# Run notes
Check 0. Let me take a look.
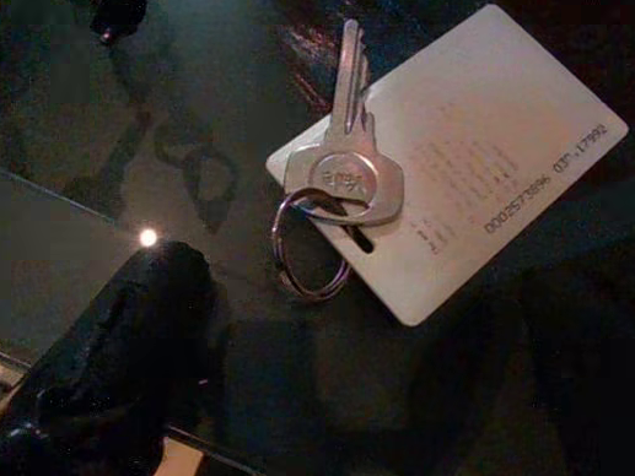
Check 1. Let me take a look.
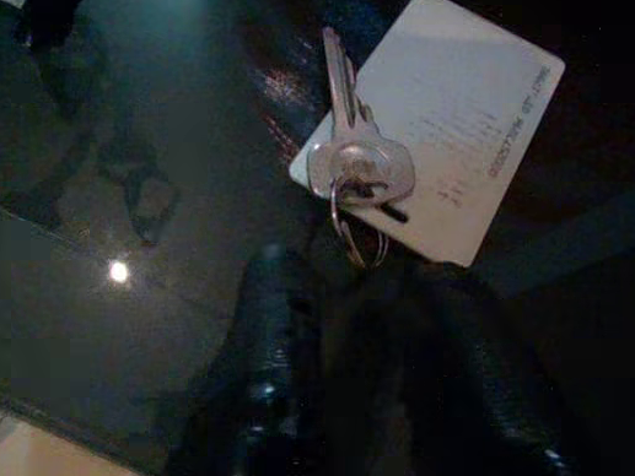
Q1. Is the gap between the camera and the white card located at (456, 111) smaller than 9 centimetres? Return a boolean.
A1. False

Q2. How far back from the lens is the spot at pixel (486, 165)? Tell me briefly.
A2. Depth: 14.0 centimetres.

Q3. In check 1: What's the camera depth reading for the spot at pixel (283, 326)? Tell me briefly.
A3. Its depth is about 7.1 centimetres.

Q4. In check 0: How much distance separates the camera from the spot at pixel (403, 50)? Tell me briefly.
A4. Close to 12.9 centimetres.

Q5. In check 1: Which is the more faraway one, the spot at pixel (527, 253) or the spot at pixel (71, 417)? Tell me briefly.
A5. The farther one is the spot at pixel (527, 253).

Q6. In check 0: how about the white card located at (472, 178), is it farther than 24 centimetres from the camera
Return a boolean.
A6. False

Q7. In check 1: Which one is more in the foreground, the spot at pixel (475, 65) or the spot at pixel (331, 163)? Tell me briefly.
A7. The spot at pixel (331, 163) is closer to the camera.

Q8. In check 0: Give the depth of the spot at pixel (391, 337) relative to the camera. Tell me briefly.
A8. It's roughly 11.1 centimetres from the lens.

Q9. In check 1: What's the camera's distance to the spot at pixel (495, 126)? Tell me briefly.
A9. It's 14.5 centimetres away.

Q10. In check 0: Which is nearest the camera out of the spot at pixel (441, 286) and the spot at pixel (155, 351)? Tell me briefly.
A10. Closer: the spot at pixel (155, 351)

